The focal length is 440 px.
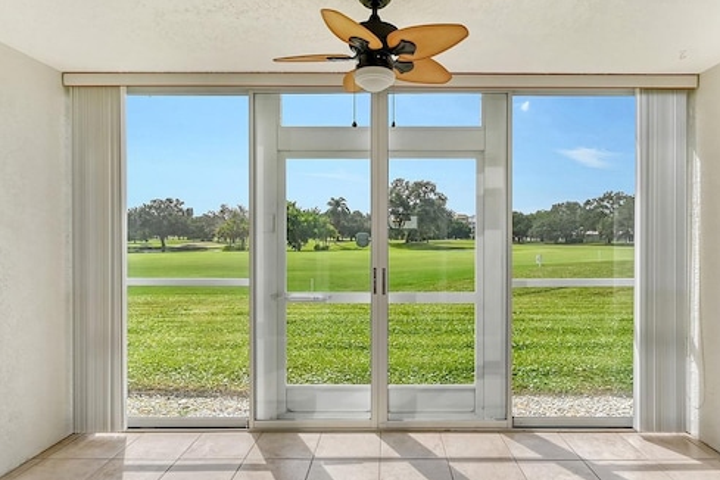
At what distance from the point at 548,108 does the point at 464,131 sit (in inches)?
26.4

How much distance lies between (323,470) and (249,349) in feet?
3.27

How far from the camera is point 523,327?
3.30 meters

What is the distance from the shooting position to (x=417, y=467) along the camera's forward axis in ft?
8.84

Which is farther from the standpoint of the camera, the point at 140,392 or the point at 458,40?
the point at 140,392

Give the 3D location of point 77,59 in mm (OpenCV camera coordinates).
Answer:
(-1848, -1181, 2961)

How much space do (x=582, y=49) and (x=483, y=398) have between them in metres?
2.45

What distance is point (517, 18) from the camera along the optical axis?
2.31 m

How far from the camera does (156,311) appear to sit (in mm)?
3576

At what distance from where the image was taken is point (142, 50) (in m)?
2.80

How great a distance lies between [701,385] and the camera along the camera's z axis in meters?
2.99

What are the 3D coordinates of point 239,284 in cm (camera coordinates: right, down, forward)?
(-90, 34, 336)

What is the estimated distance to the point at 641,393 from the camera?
3.13m

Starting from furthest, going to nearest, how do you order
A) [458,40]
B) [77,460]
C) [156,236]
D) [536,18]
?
1. [156,236]
2. [77,460]
3. [536,18]
4. [458,40]

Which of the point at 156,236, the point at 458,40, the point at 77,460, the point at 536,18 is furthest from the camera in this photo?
the point at 156,236

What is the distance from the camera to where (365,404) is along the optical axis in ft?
10.7

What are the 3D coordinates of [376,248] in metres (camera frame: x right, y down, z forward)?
(0.12, 0.06, 3.24)

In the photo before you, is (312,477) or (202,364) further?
(202,364)

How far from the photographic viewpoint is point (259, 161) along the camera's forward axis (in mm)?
3252

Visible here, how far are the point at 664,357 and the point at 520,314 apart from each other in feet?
3.41

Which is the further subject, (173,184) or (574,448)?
(173,184)

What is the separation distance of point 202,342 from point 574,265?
3171 millimetres

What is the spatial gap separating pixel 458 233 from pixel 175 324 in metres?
2.48
